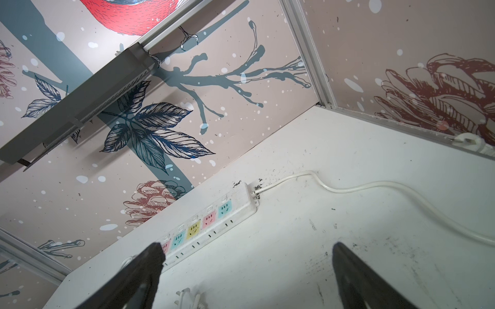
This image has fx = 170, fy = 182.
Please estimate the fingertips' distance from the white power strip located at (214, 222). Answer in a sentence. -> From the fingertips, the distance to the white power strip located at (214, 222) comes to 29.1 centimetres.
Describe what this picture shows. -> A tilted view of a white table with a multi-outlet power strip and its cable on it, in front of walls patterned with plants and flowers, with dark gripper fingers at the bottom edge.
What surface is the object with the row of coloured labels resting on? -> A white tabletop
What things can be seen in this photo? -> A power strip, a white cable, a white table, patterned walls, a long grey fixture on the wall and two dark gripper fingers.
